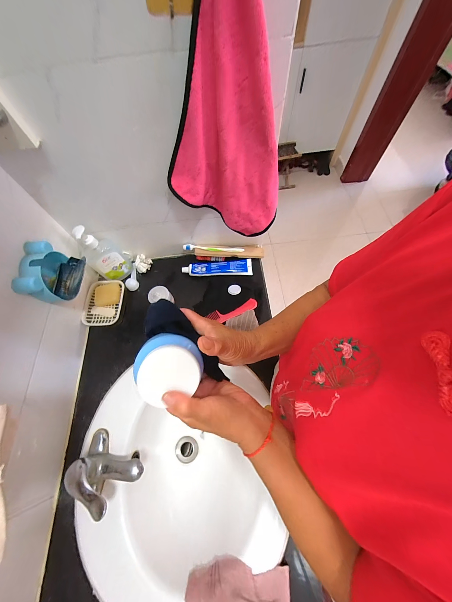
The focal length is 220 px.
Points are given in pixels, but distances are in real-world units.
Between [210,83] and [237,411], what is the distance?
45.0 centimetres

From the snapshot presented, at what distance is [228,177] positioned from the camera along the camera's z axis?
0.427 meters

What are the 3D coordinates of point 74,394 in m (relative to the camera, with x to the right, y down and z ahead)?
(-0.377, 0.234, 0.524)

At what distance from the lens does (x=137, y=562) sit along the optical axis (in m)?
0.389

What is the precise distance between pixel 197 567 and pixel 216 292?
1.895ft

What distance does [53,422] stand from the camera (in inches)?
18.81

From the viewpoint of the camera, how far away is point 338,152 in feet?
6.020

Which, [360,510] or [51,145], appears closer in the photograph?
[360,510]

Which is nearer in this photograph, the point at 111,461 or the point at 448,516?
the point at 448,516

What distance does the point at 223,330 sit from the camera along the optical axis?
0.291 m

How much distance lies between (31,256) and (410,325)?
0.616m

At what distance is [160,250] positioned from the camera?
2.211 feet

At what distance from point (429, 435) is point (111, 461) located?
0.520 meters

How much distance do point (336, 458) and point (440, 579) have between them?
7.8 centimetres

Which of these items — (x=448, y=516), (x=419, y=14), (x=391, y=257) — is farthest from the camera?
(x=419, y=14)

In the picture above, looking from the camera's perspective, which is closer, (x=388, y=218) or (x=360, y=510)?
(x=360, y=510)

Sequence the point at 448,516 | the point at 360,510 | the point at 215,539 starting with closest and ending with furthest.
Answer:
the point at 448,516
the point at 360,510
the point at 215,539

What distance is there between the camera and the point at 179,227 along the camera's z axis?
0.595 metres

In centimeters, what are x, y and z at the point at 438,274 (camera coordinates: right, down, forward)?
(17.7, -2.1, 18.3)

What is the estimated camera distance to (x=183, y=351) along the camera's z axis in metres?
0.247

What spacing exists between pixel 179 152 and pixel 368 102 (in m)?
1.939

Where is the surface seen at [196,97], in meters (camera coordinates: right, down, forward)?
(-0.046, -0.307, 0.329)

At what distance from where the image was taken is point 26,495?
41.3 cm
